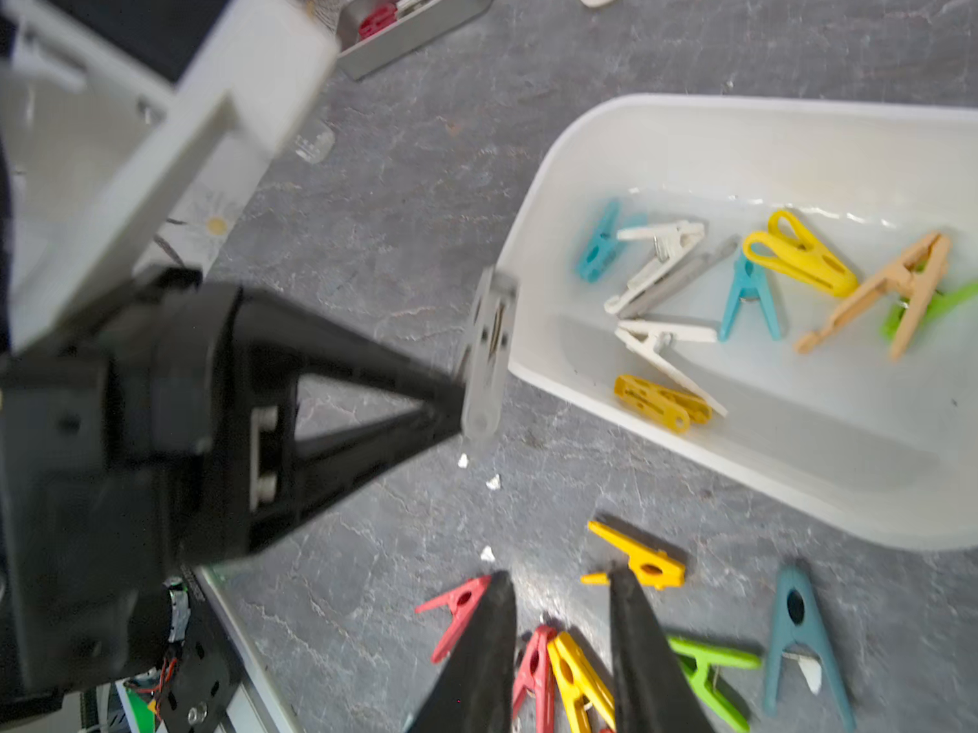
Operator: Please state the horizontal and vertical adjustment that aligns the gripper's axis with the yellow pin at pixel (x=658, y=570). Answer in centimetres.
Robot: right by 5.4cm and down by 11.0cm
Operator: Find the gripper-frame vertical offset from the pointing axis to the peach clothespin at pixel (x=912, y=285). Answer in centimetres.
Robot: up by 2.3cm
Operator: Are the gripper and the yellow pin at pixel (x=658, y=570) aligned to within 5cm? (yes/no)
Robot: no
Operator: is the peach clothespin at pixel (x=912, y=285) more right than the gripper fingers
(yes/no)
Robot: yes
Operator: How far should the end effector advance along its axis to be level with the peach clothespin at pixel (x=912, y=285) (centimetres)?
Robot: approximately 13.1cm
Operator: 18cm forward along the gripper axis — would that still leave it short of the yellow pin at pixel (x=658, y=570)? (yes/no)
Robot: no
